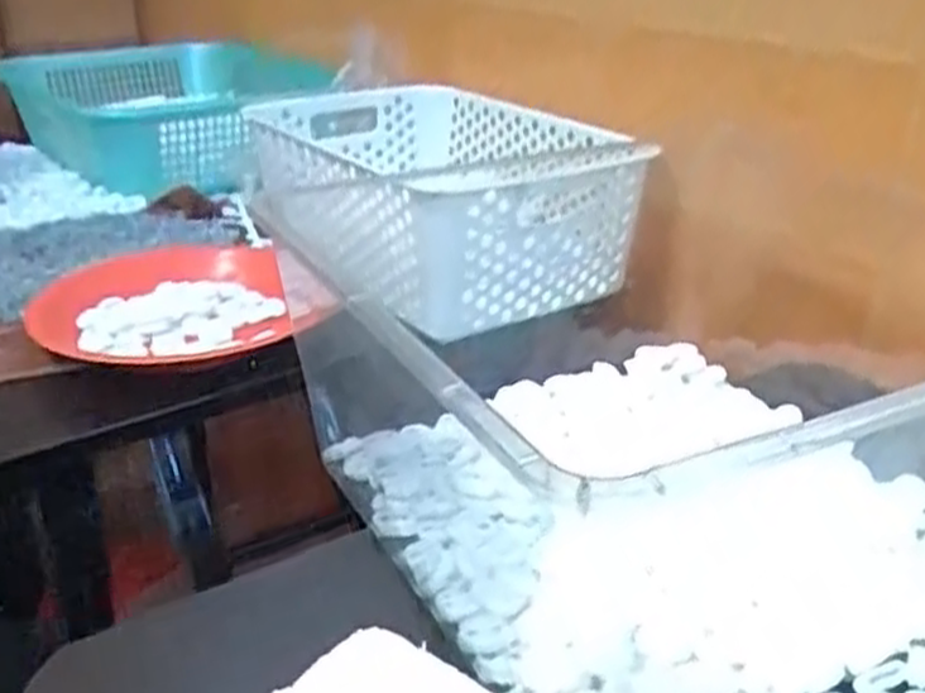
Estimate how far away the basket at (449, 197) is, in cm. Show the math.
Endpoints: (241, 114), (637, 218)
Real size ≈ 33.0 cm
Apparent size = sqrt((637 - 241)^2 + (218 - 114)^2) = 409 px
Focal length ≈ 950 px
Distance = focal length * real size / apparent size = 950 * 33.0 / 409 = 76.7 cm
